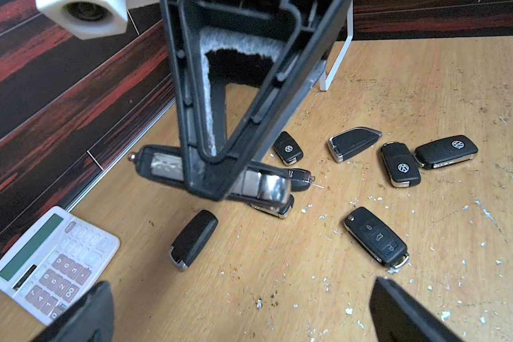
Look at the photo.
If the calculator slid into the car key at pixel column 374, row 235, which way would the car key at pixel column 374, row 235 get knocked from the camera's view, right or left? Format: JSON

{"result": "right"}

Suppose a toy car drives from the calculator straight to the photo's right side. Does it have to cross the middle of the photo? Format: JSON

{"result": "yes"}

